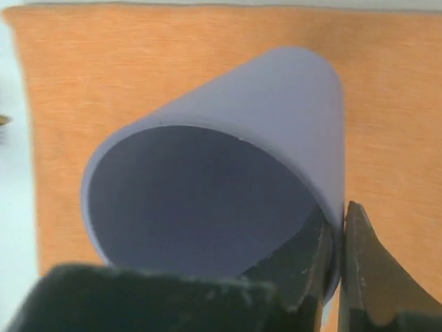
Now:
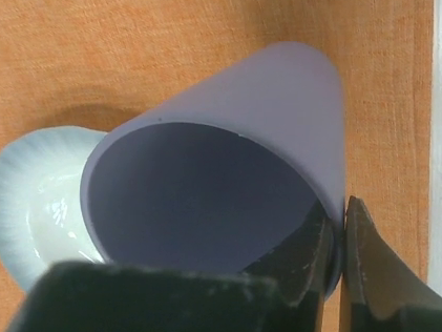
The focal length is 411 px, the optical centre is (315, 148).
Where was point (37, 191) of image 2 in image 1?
hidden
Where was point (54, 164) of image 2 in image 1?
hidden
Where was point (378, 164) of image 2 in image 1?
out of view
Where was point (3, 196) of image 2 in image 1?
hidden
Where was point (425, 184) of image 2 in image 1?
out of view
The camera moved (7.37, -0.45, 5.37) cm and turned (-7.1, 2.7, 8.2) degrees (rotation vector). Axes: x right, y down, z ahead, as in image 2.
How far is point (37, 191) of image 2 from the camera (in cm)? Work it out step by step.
Match in image 1: hidden, so can't triangulate
Depth by eye ~ 29.8 cm
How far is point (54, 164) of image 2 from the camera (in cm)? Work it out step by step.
Match in image 1: hidden, so can't triangulate
Depth by eye ~ 27.7 cm
